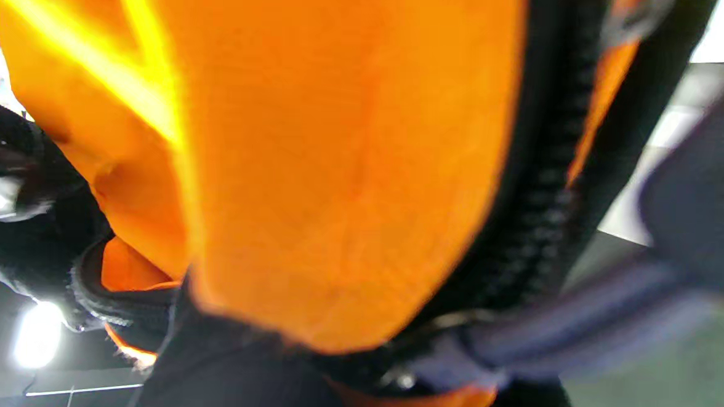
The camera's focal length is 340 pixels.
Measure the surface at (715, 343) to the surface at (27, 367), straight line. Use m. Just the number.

3.70

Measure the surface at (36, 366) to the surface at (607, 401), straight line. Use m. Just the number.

3.57

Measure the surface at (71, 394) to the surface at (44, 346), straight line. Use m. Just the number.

0.51

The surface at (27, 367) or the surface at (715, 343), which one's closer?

surface at (715, 343)

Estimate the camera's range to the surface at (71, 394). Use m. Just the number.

2.34

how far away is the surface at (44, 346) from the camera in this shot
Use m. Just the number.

2.53

